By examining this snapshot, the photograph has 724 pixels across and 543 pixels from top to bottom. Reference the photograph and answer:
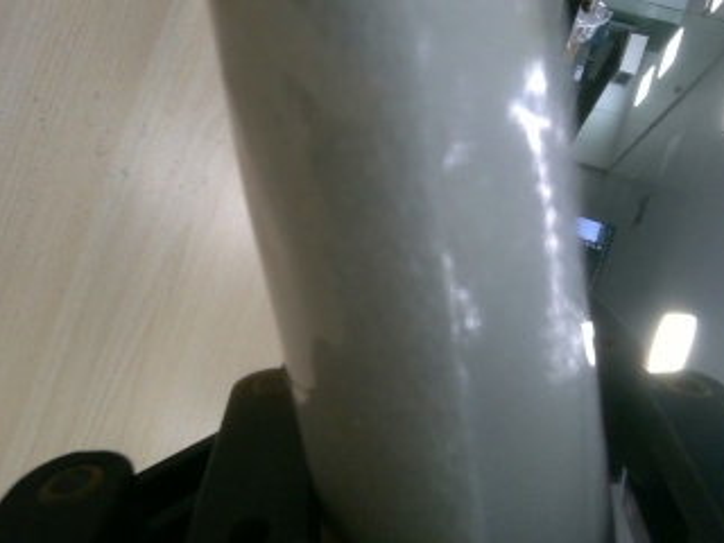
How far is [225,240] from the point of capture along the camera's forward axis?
12.73 inches

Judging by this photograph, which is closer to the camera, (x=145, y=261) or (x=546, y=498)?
(x=546, y=498)

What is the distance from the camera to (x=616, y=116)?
3720mm

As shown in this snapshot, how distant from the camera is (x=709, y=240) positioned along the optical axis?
329.9 centimetres

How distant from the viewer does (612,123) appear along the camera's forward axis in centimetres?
373.6

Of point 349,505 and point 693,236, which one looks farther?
point 693,236

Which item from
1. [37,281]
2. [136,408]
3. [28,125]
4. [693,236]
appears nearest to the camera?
[28,125]

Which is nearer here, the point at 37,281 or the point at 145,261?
the point at 37,281

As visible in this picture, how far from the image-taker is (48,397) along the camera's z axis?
22.2 centimetres

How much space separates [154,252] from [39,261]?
66mm

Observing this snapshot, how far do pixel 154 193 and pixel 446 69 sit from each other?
0.220 meters

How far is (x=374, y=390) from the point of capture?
58 millimetres

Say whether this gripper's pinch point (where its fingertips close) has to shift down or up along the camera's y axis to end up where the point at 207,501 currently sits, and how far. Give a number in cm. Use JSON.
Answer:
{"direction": "down", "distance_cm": 2.0}

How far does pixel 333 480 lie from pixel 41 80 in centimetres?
17.5

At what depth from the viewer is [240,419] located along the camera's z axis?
72 millimetres

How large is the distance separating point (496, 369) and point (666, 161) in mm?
4612

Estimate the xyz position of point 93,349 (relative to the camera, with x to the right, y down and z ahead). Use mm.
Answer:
(-124, 36, 240)

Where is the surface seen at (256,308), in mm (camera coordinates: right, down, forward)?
(-84, 30, 409)

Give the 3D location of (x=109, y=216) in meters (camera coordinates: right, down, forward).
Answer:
(-0.108, -0.024, 0.221)

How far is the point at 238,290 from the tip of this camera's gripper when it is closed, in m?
0.276

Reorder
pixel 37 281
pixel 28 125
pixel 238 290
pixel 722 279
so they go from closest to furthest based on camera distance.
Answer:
pixel 28 125
pixel 37 281
pixel 238 290
pixel 722 279

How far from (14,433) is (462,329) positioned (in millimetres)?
225

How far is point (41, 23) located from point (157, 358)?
7.16 inches

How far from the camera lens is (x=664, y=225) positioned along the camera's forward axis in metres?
3.719

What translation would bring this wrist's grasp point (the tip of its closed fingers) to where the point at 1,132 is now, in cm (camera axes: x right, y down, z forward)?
(-13.2, -5.1, 5.4)

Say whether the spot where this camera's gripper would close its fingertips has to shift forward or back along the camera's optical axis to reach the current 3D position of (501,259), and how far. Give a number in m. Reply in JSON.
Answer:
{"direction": "back", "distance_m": 0.054}

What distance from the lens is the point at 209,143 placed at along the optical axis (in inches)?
10.75
